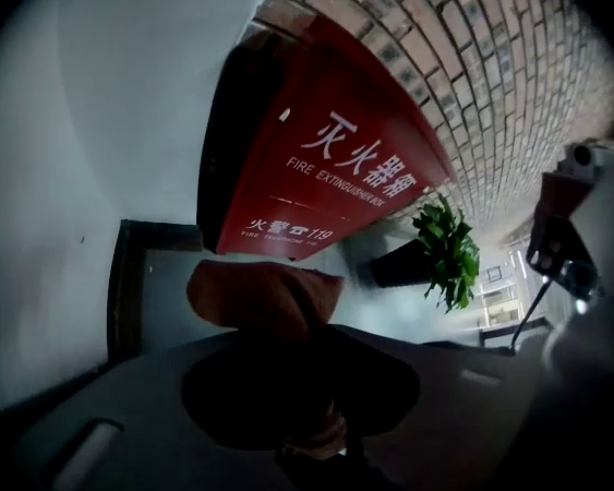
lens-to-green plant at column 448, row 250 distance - 59.2cm
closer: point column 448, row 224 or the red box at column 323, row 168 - the red box at column 323, row 168
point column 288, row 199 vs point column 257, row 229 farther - point column 257, row 229
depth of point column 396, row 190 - 30.4cm
